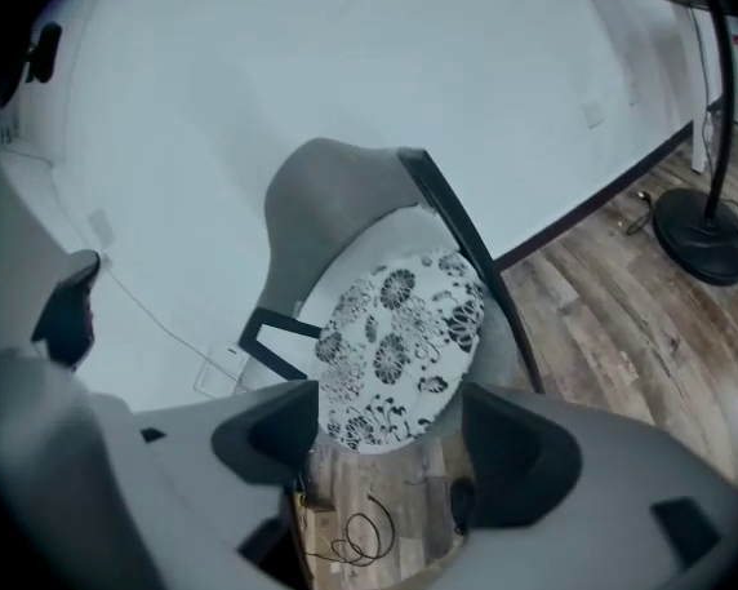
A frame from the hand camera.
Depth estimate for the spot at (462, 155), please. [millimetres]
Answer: 432 millimetres
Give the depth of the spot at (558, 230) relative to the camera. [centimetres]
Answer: 54.9 centimetres
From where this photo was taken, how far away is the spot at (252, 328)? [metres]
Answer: 0.433 metres
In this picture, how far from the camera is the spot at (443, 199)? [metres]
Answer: 0.175 metres
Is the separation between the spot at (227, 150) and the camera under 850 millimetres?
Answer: yes
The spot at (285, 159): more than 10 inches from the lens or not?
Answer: yes
